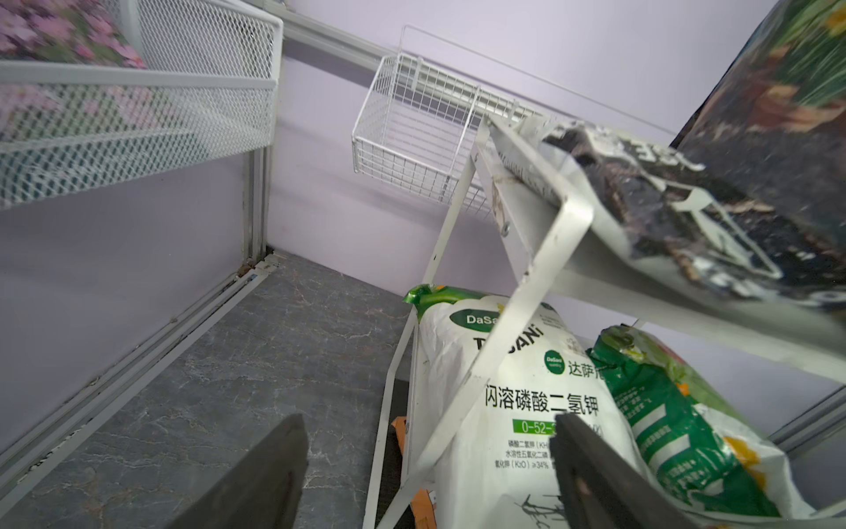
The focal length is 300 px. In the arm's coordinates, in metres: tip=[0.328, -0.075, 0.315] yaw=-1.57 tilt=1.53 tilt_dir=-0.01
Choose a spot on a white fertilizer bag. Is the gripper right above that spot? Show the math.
White fertilizer bag: at (526, 402)
Going straight down, the gripper lands: below the picture
Error right in the picture ≈ 0.104 m
Error up in the picture ≈ 0.087 m
Picture right, in the arm's axes = (cos(yaw), sin(yaw)) = (cos(-1.57), sin(-1.57)) = (0.001, -1.000)
Picture up, in the arm's axes = (-sin(yaw), cos(yaw)) = (1.000, 0.001)
Move = error right × picture right + error up × picture up = 0.104 × (0.001, -1.000) + 0.087 × (1.000, 0.001) = (0.087, -0.104) m
Goal = tip + move = (0.328, -0.075) + (0.087, -0.104) = (0.415, -0.179) m
Distance to move = √(0.087² + (-0.104)²) = 0.136 m
Lined up (within 0.02 m)? 0.136 ≥ 0.02, so no
